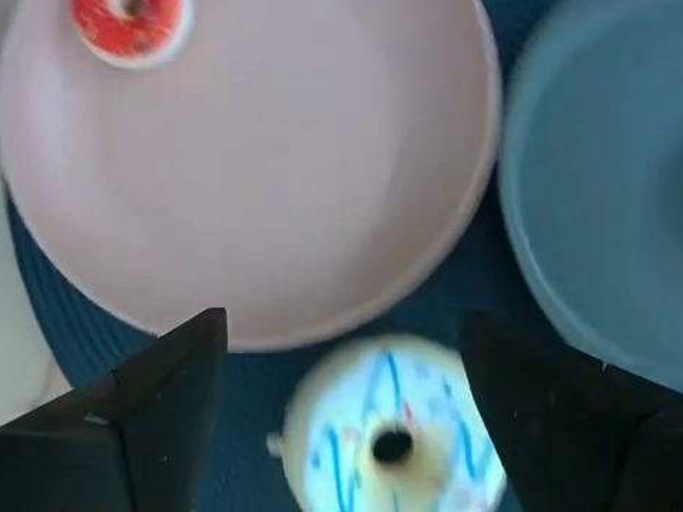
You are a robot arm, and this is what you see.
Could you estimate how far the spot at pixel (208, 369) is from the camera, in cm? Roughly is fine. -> 8 centimetres
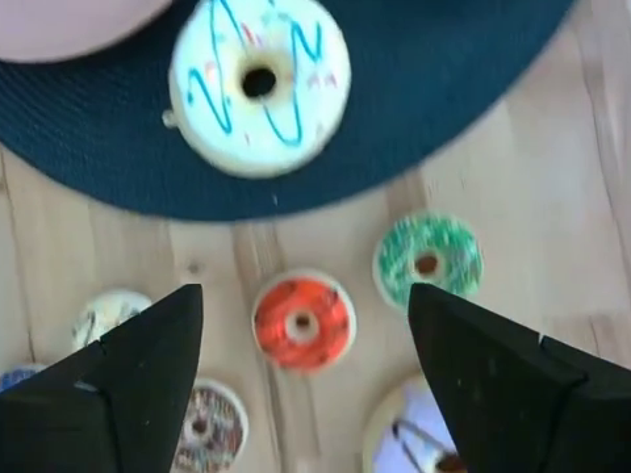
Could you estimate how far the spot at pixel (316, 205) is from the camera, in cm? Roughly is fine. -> 21 centimetres
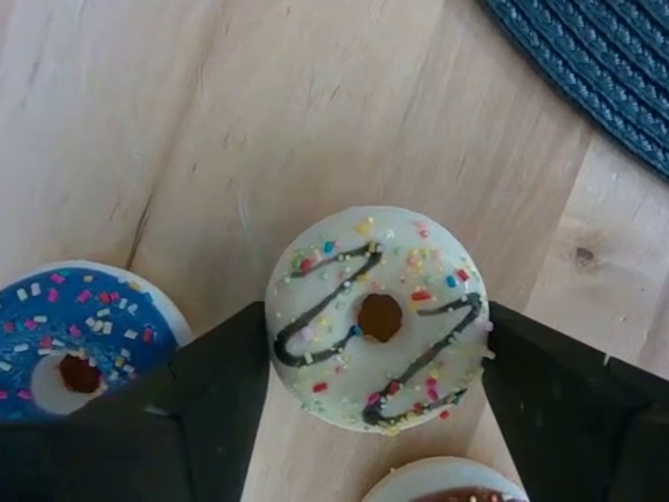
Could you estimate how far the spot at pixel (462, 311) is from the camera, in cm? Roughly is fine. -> 9 centimetres
